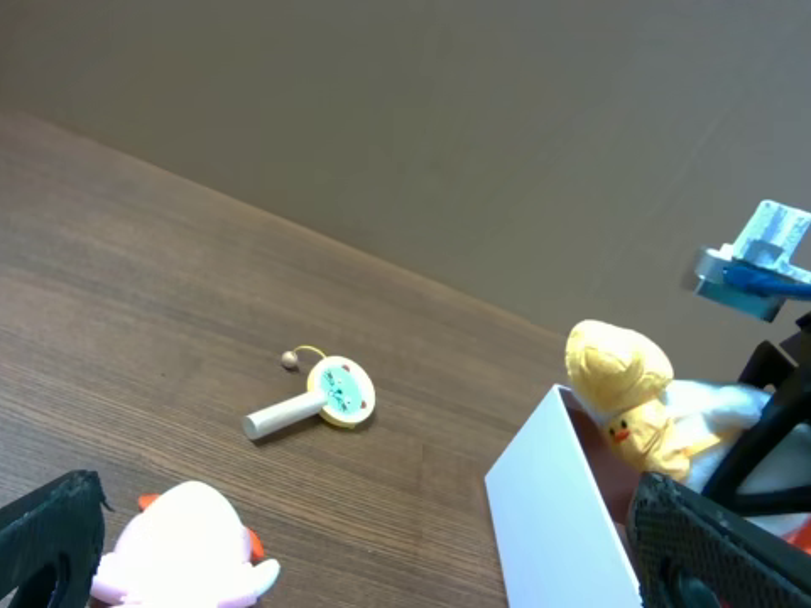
**Question:** to reach the pink toy located at [178, 563] do the jaws go right? (yes/no)
**Answer:** No

**Question:** From the tips of the fingers, how far forward along the approach axis is the pink toy located at [178, 563]?
**Answer:** About 7.2 centimeters

